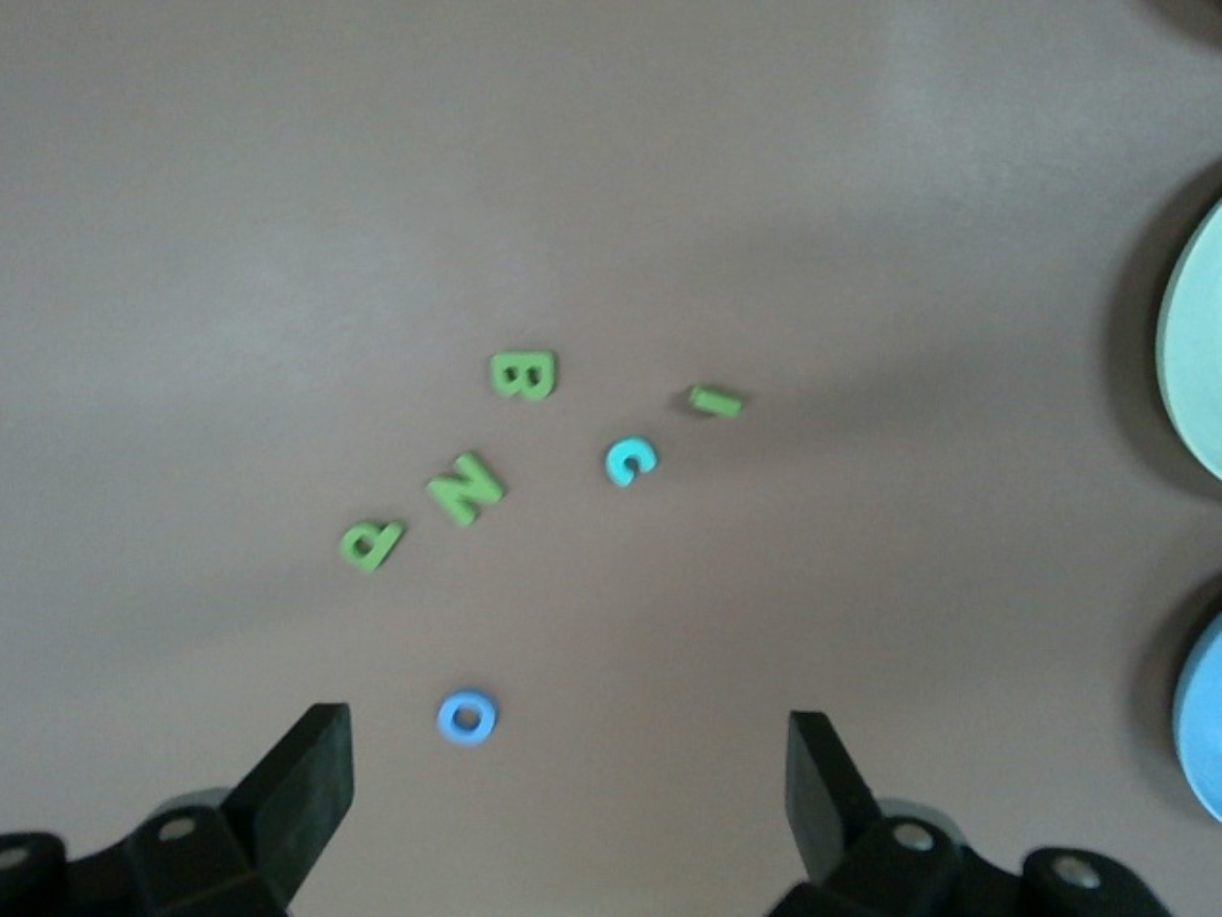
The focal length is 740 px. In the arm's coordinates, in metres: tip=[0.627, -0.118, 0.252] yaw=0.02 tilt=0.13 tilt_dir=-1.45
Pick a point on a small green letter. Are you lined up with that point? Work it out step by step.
Small green letter: pixel (472, 488)
Going straight down, the gripper lands at: (592, 478)
Offset right in the picture ≈ -0.067 m
Offset up in the picture ≈ -0.003 m
Picture right, in the arm's axes = (cos(yaw), sin(yaw)) = (cos(0.02), sin(0.02)) = (1.000, 0.020)
Picture up, in the arm's axes = (-sin(yaw), cos(yaw)) = (-0.020, 1.000)
Move = offset right * picture right + offset up * picture up = -0.067 * (1.000, 0.020) + (-0.003) * (-0.020, 1.000) = (-0.067, -0.004) m
Goal = tip + move = (0.627, -0.118) + (-0.067, -0.004) = (0.560, -0.122) m
Distance to move = sqrt((-0.067)^2 + (-0.004)^2) = 0.067 m
Lined up (within 0.02 m)? 0.067 >= 0.02, so no
